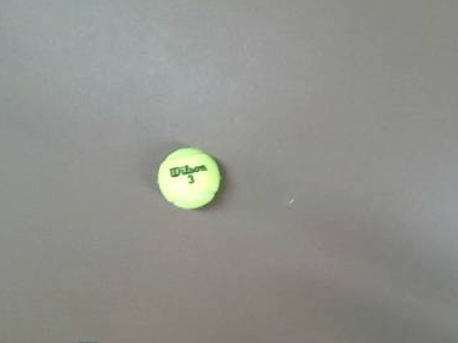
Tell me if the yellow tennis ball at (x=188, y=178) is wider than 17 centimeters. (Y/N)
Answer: N
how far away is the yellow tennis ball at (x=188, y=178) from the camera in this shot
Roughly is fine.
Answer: 51 centimeters
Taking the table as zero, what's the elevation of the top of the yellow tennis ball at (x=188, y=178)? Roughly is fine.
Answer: 6 centimeters
